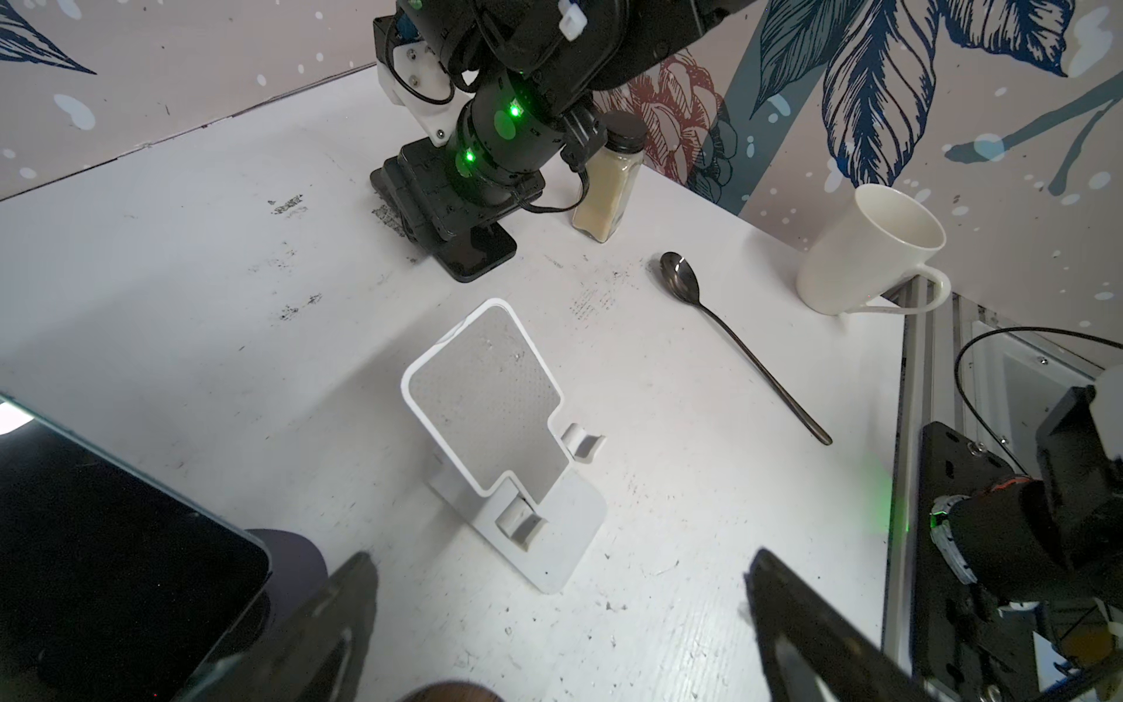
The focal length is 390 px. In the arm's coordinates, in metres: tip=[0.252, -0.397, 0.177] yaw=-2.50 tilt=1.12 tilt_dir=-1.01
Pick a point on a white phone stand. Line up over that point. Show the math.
White phone stand: at (486, 413)
Where the gripper would land: (508, 620)
Offset right in the image ≈ -0.023 m
Offset up in the image ≈ 0.070 m
Image right, in the arm's axes = (cos(yaw), sin(yaw)) = (cos(-2.50), sin(-2.50)) = (-0.801, -0.598)
Image up, in the arm's axes = (-sin(yaw), cos(yaw)) = (0.598, -0.801)
Move = offset right * image right + offset up * image up = -0.023 * (-0.801, -0.598) + 0.070 * (0.598, -0.801) = (0.060, -0.042) m
Target = tip + move = (0.252, -0.397) + (0.060, -0.042) = (0.312, -0.439) m
Length of the move = sqrt(0.060^2 + (-0.042)^2) = 0.073 m
Already lined up (within 0.02 m)? 0.073 >= 0.02, so no
